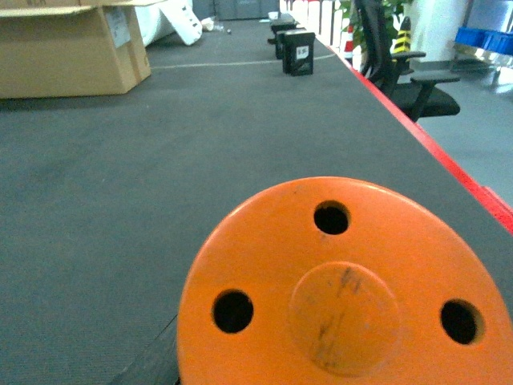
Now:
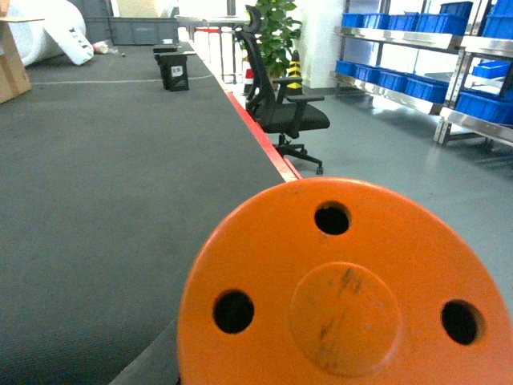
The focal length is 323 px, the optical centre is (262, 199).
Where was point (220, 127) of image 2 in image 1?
[369, 127]
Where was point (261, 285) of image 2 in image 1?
moved
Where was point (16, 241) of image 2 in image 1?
[171, 299]
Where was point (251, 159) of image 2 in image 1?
[430, 181]
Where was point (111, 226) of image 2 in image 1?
hidden
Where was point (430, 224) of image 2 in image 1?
on the gripper
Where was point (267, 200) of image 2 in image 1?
moved
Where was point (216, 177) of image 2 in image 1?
hidden
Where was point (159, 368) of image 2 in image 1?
on the gripper
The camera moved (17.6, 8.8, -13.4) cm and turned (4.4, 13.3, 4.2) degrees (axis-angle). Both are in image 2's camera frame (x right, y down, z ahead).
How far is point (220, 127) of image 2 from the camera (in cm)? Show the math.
Same point in image 1: (369, 127)
Lens distortion: small
Corrected for the turn = (369, 127) rotated by (-4.4, -13.3, -4.2) degrees = (285, 151)
Parallax in x = 285 - 220 = 65 px
Pixels from centre = 285 - 262 = 23 px
Depth = (focal length * move right - pixels from centre * move ahead) / parallax = (323 * 17.6 - 23 * (-13.4)) / 65 = (5684.8 - (-308.2)) / 65 = 5993 / 65 = 92.2 cm
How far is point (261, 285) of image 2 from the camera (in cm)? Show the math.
Same point in image 1: it moved, so can't triangulate
Estimated depth: about 7.3 cm
